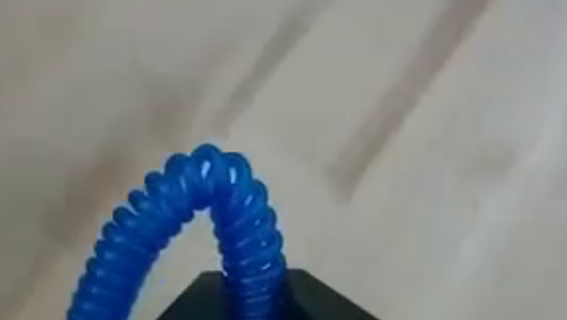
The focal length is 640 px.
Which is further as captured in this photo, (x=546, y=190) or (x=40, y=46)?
(x=546, y=190)

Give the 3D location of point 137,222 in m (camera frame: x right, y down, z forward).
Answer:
(-0.024, 0.010, 0.104)

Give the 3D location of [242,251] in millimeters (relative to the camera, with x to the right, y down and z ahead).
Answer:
(-7, 14, 100)

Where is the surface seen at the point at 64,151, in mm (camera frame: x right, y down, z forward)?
(-63, -3, 176)

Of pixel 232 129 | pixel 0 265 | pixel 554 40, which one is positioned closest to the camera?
pixel 0 265

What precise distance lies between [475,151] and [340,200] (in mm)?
50

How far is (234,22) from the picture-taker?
0.663 ft

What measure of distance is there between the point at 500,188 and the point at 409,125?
0.04m

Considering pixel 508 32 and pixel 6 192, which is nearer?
pixel 6 192

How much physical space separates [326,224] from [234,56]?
0.06 m

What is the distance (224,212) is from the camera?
10.1 cm

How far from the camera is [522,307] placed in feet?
0.68

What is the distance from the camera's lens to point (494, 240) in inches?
8.32

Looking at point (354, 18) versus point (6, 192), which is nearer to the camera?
point (6, 192)

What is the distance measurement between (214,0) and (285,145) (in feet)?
0.17

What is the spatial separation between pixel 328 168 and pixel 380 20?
0.06 m

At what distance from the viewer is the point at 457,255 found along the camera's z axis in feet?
0.68

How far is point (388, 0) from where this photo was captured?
22.1 cm

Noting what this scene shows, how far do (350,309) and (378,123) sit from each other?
0.409 ft

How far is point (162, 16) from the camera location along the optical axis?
195mm

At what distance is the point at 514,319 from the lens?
0.678 feet

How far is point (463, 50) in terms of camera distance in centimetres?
22.5

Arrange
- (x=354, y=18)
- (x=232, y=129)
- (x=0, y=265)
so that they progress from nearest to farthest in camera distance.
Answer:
(x=0, y=265) < (x=232, y=129) < (x=354, y=18)
